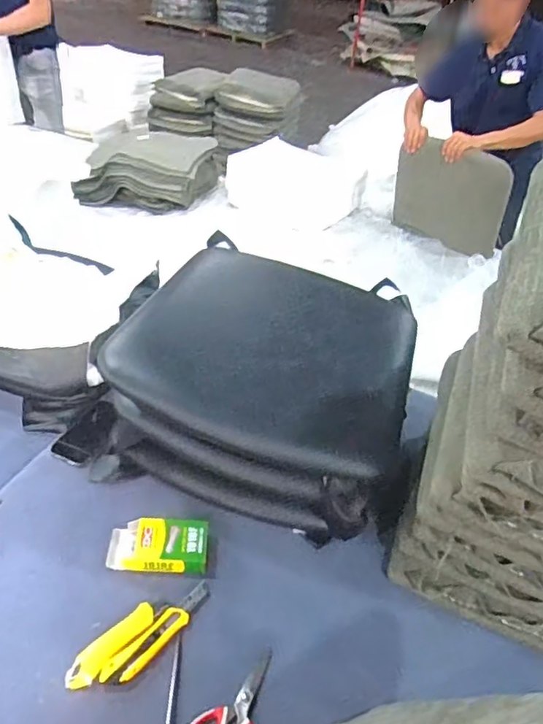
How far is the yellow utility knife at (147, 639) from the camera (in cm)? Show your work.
Edges: (102, 684), (208, 586)
Physical span across the view ≈ 20.9 cm
Span in pixels = sqrt((208 - 102)^2 + (684 - 586)^2) = 144 px
Focal length ≈ 570 px
Distance = focal length * physical span / span in pixels = 570 * 20.9 / 144 = 82.7 cm
